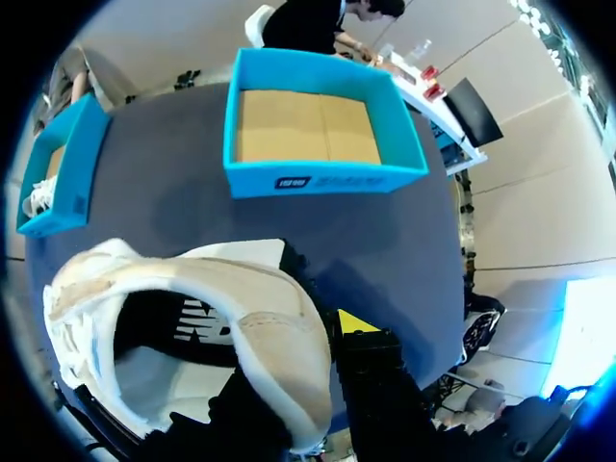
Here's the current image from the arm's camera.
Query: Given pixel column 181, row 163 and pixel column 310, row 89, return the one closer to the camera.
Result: pixel column 181, row 163
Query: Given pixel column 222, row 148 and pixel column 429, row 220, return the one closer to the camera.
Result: pixel column 222, row 148
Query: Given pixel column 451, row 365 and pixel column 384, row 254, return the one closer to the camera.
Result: pixel column 384, row 254
